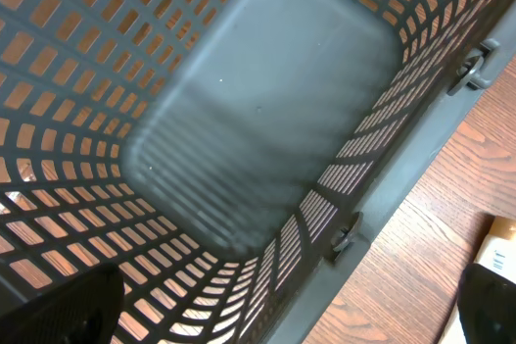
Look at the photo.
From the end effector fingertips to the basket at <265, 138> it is 32.5 cm.
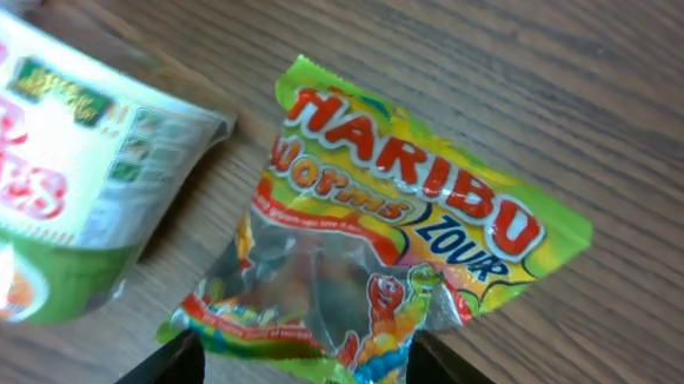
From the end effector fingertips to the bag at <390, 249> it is 7.3 cm.
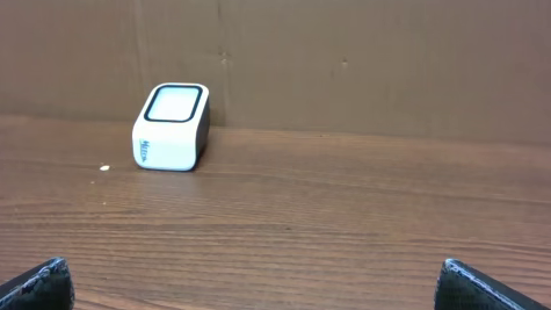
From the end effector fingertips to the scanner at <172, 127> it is 42.9 cm.
